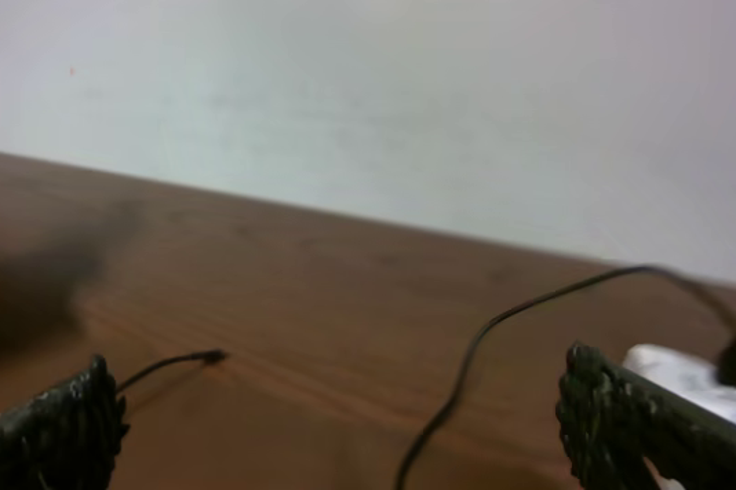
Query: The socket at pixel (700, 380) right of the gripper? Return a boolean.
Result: true
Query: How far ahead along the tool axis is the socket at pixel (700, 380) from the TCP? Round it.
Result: In the pointing direction, the distance still to close between the jaws and the socket at pixel (700, 380) is 16 cm.
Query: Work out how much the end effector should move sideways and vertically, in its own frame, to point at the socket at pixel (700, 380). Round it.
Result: The in-plane displacement from the gripper axis to the socket at pixel (700, 380) amounts to 24 cm to the right and 13 cm down.
